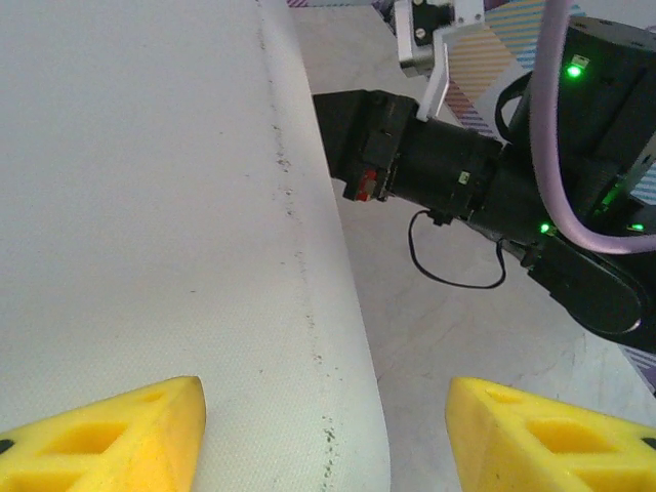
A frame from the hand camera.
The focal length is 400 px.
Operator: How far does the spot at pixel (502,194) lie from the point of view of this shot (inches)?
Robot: 9.4 in
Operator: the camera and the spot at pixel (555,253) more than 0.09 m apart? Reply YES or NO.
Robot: YES
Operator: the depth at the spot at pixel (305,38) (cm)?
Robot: 51.9 cm
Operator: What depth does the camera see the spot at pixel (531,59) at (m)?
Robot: 0.528 m
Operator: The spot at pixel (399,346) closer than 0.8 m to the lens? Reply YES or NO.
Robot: YES
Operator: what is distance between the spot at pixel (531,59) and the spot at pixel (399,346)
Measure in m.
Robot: 0.428 m
